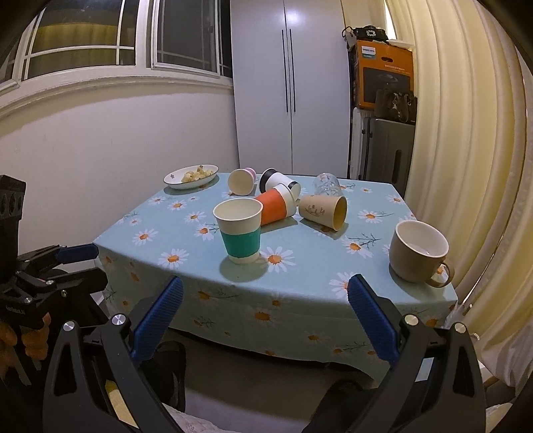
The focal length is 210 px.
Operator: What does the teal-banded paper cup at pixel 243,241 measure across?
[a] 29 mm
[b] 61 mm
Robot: b
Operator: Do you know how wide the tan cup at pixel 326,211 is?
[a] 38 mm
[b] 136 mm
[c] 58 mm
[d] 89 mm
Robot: c
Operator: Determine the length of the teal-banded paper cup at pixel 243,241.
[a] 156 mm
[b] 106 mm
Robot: b
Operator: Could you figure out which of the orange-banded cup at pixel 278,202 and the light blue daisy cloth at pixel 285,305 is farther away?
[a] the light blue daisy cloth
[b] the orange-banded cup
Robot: b
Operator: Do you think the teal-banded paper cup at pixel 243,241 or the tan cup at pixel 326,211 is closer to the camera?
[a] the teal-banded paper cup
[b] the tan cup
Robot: a
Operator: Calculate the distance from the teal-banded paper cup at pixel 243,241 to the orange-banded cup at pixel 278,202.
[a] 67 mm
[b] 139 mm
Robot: b
